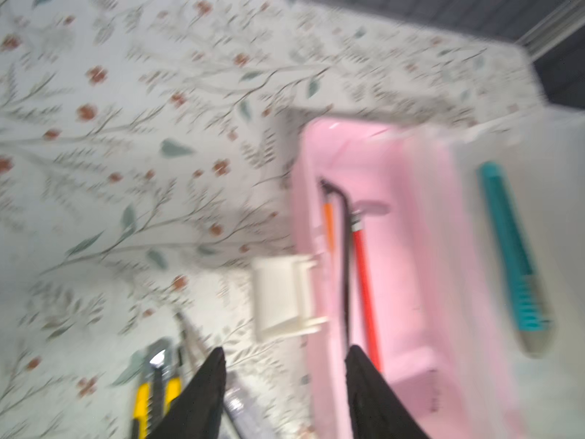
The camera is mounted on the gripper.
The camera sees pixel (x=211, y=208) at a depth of 23 cm.
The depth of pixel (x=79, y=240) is 19 cm.
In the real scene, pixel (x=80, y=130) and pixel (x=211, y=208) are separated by 13 cm, point to point.
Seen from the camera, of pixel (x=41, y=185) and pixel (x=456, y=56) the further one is pixel (x=456, y=56).
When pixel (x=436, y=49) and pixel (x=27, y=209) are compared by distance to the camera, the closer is pixel (x=27, y=209).
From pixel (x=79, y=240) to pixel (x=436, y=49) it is 54 cm.
